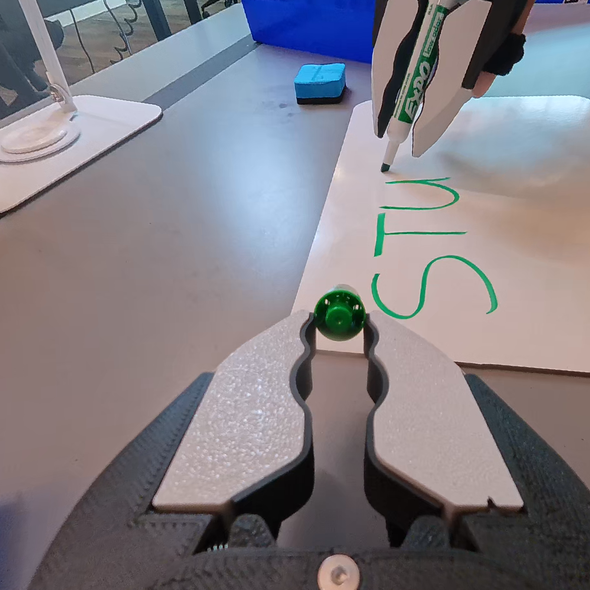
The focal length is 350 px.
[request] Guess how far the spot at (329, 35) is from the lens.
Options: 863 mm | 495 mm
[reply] 495 mm
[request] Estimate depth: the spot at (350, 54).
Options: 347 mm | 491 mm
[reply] 491 mm
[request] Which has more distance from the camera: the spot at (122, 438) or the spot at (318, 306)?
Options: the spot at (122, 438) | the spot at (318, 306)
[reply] the spot at (122, 438)
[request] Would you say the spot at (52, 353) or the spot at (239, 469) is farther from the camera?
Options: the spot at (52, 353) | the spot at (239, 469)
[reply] the spot at (52, 353)
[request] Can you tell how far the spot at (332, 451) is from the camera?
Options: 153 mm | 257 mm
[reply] 153 mm
